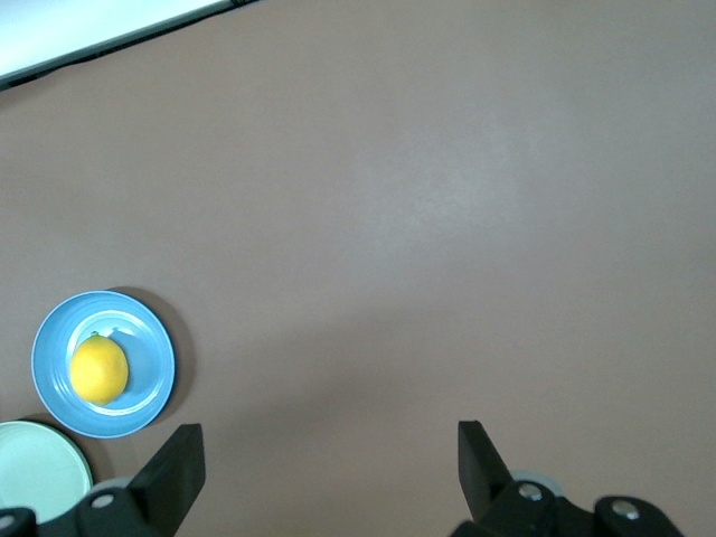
Query: The blue plate @ (148, 389) — how wide is it in reality? I need it in centimeters.
Result: The real-world width of the blue plate @ (148, 389) is close to 19.9 centimetres.
Query: Measure the width of the yellow lemon @ (99, 369) from the image. I need it in centimeters.
Result: In reality, the yellow lemon @ (99, 369) is 7.2 centimetres wide.
Query: From where this photo was taken, how far away is the empty light green plate @ (39, 472)? I need it in centimeters.
Result: Measured from the camera, the empty light green plate @ (39, 472) is 59.6 centimetres away.
Query: I want to know how far the blue plate @ (148, 389) is from the camera. I need it in centimeters.
Result: The blue plate @ (148, 389) sits 58.0 centimetres from the camera.
